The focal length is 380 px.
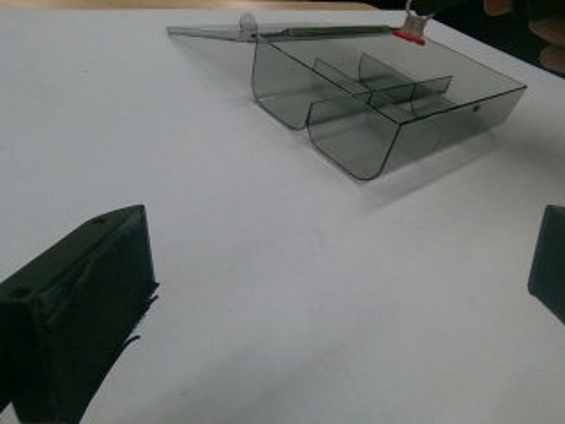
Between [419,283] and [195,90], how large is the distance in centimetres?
20.0

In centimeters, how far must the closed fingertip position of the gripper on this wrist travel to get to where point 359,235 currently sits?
8.8

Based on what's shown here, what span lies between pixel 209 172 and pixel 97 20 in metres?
0.23

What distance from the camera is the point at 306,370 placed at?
0.448 ft

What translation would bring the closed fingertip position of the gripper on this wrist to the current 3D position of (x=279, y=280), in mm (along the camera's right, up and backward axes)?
(-16, -27, -53)

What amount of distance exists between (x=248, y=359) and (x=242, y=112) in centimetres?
17.9

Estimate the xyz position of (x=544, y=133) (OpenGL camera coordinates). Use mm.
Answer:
(247, 74, -348)

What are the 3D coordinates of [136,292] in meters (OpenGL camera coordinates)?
(-0.031, -0.017, -0.082)

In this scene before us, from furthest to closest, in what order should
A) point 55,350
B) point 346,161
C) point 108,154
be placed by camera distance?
1. point 346,161
2. point 108,154
3. point 55,350

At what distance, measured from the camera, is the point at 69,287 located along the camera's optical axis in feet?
0.22

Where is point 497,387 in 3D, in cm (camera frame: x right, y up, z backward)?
(8.4, -6.9, -14.5)

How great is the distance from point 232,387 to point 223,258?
5.6cm

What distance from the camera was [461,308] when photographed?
172 mm

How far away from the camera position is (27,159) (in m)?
0.19

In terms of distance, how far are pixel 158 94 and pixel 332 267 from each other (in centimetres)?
17.2

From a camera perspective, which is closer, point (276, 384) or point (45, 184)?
point (276, 384)

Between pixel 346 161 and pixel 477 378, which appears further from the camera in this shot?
pixel 346 161

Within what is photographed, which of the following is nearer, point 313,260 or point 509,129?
point 313,260

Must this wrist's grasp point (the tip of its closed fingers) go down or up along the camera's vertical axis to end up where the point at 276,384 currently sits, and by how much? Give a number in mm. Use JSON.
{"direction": "down", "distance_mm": 57}

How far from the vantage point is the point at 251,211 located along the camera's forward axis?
193mm

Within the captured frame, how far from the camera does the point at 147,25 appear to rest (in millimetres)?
350

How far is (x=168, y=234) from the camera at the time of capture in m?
0.17

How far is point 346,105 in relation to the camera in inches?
8.42

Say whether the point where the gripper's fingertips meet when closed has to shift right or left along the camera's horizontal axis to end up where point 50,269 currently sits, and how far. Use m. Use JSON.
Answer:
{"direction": "left", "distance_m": 0.054}

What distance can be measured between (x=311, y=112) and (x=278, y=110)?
3.5 cm

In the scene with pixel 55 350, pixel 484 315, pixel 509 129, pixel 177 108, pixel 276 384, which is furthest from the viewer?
pixel 509 129

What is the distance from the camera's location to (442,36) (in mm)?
542
